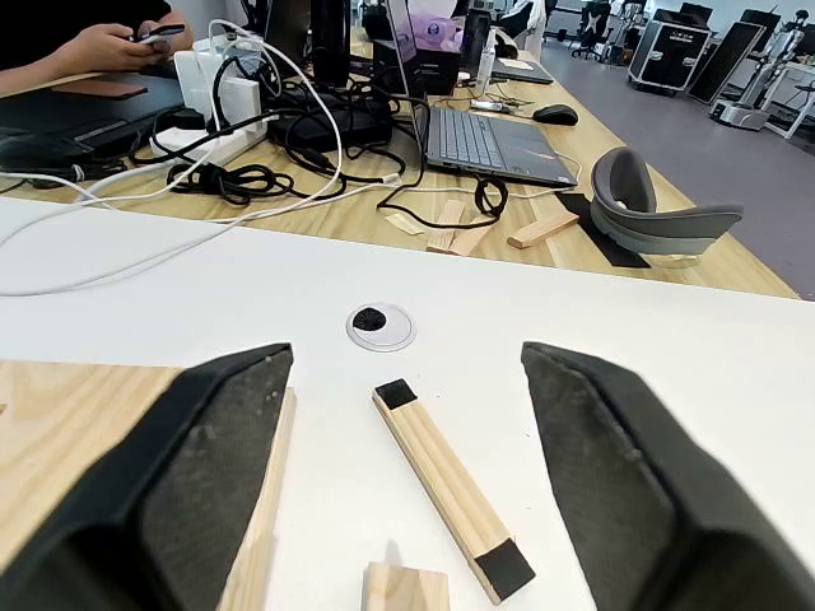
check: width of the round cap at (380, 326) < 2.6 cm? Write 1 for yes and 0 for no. 0
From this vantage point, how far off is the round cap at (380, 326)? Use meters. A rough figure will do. 0.31
